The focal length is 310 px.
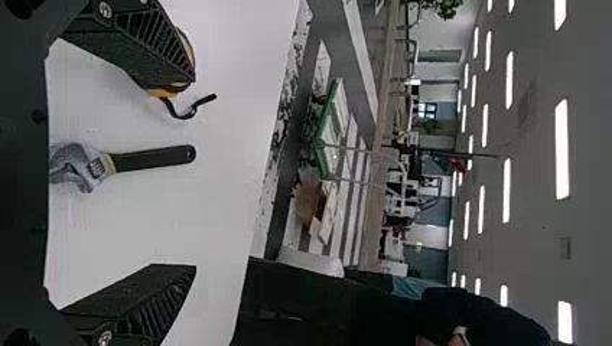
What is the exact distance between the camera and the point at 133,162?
34.0cm

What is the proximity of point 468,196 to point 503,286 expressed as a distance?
4675 mm

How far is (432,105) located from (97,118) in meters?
12.168

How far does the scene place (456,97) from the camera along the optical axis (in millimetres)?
11031

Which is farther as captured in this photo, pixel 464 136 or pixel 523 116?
pixel 464 136

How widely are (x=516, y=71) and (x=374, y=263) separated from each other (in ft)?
16.717

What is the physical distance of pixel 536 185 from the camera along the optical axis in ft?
15.497

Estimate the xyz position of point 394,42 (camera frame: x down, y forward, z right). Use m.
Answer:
(-3.115, 7.516, 2.019)

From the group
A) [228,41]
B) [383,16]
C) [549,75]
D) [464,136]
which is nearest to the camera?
[228,41]

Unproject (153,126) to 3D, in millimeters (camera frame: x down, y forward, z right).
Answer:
(-54, 372, -187)

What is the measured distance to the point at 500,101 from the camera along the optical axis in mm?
7335

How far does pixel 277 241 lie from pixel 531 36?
5921mm

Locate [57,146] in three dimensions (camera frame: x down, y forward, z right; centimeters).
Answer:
(-2.2, 27.4, -22.4)

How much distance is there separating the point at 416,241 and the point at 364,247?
516.8cm

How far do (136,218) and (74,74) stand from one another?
0.163 m

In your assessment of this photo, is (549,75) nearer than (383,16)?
Yes

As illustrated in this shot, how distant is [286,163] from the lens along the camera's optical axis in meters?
2.616

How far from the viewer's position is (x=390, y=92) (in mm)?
7556

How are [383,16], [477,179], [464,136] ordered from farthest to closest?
[464,136], [477,179], [383,16]

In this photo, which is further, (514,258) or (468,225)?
(468,225)

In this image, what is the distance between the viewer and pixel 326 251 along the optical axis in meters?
4.112

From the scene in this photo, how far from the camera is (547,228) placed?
413.0 cm

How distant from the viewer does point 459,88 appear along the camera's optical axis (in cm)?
1086.8
